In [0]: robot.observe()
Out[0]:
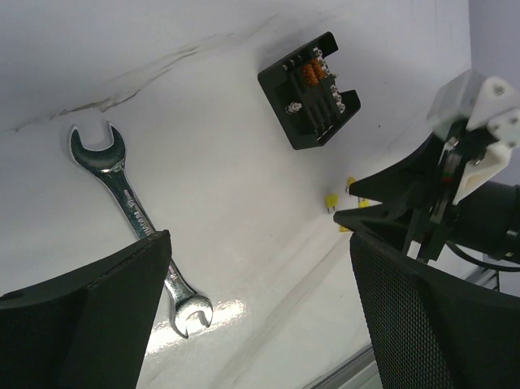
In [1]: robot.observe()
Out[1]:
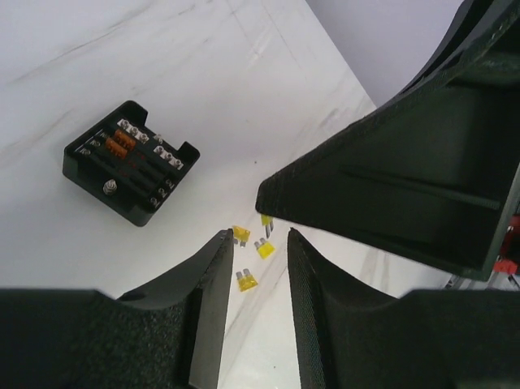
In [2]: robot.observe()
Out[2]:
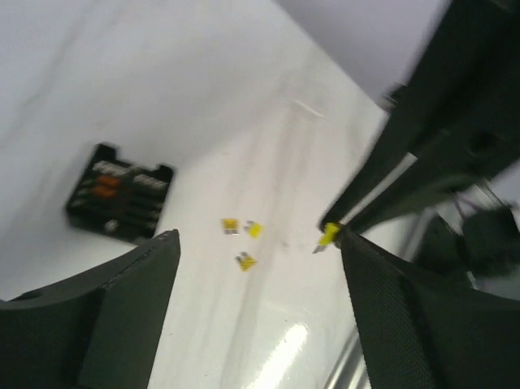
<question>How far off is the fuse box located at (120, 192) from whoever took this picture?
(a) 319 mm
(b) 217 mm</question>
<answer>a</answer>
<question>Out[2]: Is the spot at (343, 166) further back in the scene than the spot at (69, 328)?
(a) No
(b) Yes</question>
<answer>b</answer>
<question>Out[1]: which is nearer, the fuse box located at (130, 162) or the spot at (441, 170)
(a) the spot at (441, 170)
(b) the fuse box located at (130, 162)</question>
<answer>a</answer>
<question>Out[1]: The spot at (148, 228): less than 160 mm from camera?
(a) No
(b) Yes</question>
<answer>a</answer>
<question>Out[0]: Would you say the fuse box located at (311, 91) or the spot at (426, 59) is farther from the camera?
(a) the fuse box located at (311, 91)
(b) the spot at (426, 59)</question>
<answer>b</answer>
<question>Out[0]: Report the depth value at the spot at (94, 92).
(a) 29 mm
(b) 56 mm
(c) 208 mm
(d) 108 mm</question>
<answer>c</answer>
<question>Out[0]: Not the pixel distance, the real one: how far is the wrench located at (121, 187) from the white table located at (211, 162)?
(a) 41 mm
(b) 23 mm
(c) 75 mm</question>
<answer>c</answer>
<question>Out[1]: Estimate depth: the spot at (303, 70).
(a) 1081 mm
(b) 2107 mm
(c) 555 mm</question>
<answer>c</answer>
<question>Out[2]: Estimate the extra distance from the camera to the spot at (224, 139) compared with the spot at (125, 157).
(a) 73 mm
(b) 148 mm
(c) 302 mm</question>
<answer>a</answer>
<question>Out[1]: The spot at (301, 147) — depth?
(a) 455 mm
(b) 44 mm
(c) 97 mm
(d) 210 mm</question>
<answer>a</answer>
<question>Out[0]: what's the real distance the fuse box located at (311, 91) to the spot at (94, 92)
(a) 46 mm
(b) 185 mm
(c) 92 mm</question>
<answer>b</answer>
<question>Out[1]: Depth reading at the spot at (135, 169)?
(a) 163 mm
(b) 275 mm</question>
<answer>b</answer>
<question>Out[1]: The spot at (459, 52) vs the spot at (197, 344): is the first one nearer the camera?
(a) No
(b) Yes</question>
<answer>a</answer>
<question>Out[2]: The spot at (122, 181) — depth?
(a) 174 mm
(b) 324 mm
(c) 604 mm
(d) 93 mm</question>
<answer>b</answer>
